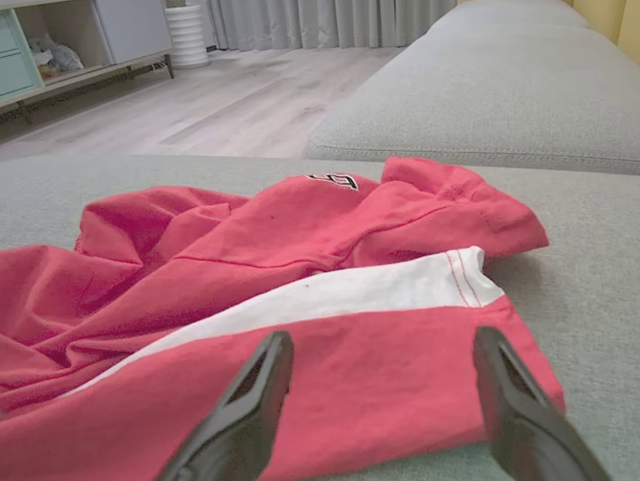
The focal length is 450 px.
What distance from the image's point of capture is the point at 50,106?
106.87 inches

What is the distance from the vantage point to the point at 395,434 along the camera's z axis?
0.16m

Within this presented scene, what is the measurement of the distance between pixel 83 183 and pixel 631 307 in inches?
17.96

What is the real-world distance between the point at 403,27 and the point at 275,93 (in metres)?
1.53

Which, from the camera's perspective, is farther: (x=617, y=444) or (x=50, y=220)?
(x=50, y=220)

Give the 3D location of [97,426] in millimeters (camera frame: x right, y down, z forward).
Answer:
(-79, 66, 161)

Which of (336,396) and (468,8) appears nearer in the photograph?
(336,396)

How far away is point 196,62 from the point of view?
3389 millimetres

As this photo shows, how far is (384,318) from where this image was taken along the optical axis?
17.7cm

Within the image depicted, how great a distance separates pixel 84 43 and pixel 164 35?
1.576 ft

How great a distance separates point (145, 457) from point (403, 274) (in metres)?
0.12

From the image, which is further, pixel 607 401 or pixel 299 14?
pixel 299 14

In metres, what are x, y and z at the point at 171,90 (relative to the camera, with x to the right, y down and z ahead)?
(-0.819, -0.824, 2.769)

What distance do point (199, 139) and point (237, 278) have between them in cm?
180.4

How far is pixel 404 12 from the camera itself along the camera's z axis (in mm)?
3430

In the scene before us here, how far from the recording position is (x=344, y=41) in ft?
12.04

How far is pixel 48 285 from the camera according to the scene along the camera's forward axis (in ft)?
0.74

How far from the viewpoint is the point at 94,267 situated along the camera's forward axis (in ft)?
0.80

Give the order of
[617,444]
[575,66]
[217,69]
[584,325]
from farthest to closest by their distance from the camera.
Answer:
[217,69], [575,66], [584,325], [617,444]

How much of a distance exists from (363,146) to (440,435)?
19.35 inches

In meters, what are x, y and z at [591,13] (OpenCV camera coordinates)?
(0.977, -0.821, 1.609)

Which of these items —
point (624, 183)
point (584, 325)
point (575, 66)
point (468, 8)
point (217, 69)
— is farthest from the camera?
point (217, 69)

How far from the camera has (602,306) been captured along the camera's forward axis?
0.724 ft
